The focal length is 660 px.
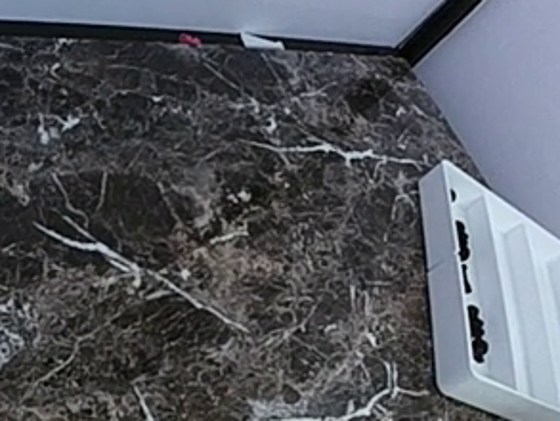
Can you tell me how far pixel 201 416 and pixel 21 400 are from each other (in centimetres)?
12.0

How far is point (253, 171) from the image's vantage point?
0.576 meters

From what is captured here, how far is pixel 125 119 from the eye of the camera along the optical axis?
0.508 metres

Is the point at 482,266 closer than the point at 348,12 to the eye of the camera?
Yes

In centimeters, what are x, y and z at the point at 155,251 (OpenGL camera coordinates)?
(-8.7, -3.0, -45.9)

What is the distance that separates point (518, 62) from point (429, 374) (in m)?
0.519

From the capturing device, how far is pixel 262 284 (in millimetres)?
510

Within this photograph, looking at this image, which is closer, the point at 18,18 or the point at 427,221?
the point at 18,18

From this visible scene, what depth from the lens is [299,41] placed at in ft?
2.615

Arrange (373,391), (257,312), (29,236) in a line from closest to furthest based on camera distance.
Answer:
(29,236)
(257,312)
(373,391)

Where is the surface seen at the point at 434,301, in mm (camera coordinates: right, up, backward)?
(152, -90, -630)

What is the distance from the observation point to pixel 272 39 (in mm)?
760

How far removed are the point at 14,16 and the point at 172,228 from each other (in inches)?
9.08

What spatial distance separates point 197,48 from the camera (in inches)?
24.53

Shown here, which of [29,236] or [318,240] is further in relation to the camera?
[318,240]

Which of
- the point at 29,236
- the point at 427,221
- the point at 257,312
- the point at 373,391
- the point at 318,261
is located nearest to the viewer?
the point at 29,236

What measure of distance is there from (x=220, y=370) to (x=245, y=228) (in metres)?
0.131

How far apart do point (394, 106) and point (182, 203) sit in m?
0.404

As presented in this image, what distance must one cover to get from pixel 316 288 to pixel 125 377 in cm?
20.2

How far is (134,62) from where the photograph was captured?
553 mm

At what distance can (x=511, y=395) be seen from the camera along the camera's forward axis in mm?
580

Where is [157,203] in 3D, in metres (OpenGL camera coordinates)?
(-0.091, 0.005, -0.484)

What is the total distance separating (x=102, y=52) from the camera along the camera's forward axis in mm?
531
